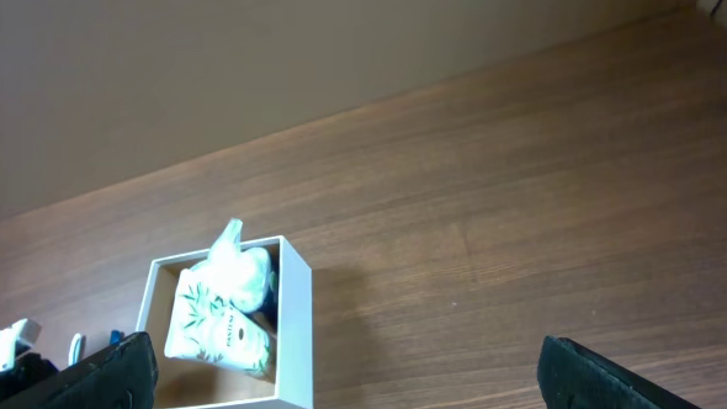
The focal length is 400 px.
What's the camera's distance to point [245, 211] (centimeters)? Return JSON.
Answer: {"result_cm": 65.8}
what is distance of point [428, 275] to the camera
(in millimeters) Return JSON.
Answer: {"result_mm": 523}
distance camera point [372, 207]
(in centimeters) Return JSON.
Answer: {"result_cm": 60.2}
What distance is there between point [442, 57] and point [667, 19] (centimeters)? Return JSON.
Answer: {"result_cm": 37.4}
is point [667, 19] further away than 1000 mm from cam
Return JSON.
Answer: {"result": false}
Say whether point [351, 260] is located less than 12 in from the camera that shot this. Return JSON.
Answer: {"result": false}
